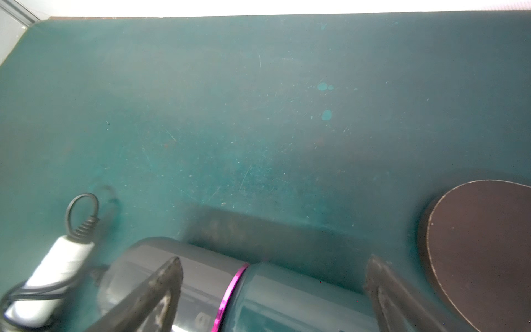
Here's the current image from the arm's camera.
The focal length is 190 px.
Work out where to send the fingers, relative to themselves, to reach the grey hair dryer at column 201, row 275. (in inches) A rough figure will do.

2 left, then 2 down, then 1 forward

